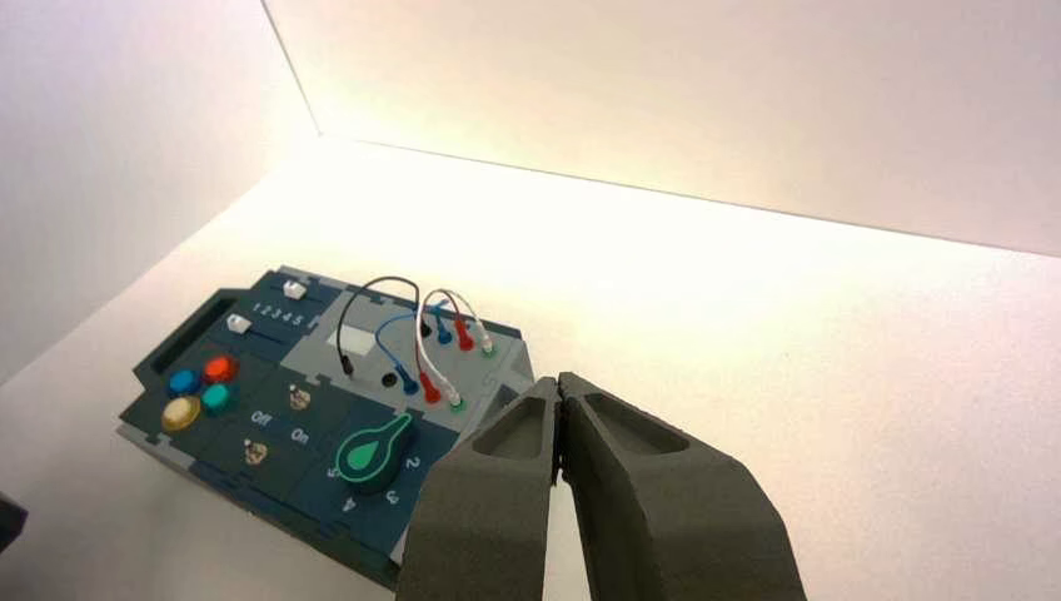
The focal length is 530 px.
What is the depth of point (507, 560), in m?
0.07
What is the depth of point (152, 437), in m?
0.45
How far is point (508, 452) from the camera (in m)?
0.09
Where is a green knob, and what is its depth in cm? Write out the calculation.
Pixel: (369, 451)
Edges: (338, 473), (406, 446)
Span in the image = sqrt((406 - 338)^2 + (473 - 446)^2) = 73 px
Actual span ≈ 5.0 cm
Distance from the camera = focal length * actual span / span in the image = 530 * 5.0 / 73 = 36.3 cm
